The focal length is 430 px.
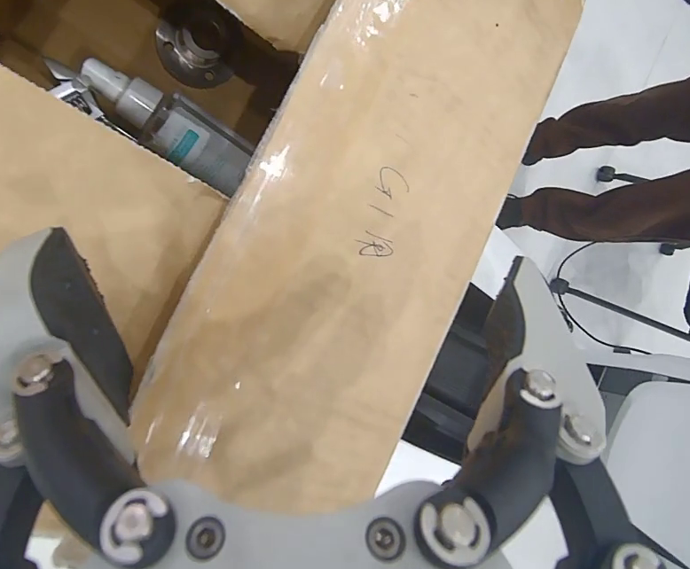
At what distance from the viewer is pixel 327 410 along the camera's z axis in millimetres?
166

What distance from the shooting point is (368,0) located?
0.143m

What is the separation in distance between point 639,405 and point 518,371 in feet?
1.689

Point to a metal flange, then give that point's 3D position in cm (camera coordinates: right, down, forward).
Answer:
(195, 43), at (-9.8, -15.9, 25.5)

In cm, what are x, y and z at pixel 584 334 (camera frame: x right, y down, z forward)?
(89.9, 18.6, 169.7)

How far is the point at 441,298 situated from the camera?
188 mm

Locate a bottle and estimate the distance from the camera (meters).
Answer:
[165, 121], 0.235 meters

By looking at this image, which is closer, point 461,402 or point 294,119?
point 294,119

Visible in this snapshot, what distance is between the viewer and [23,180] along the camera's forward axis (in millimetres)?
101

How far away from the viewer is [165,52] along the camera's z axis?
9.88 inches

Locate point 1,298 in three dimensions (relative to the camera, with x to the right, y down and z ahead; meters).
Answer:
(-0.066, 0.003, 0.074)

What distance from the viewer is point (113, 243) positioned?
117 millimetres

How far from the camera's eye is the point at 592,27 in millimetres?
1457

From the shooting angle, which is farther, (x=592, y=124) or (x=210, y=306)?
(x=592, y=124)

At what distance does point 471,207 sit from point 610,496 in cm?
12.9

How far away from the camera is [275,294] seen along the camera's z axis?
14.5 cm

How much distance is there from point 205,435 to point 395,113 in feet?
0.442

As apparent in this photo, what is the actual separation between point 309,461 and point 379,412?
0.111ft
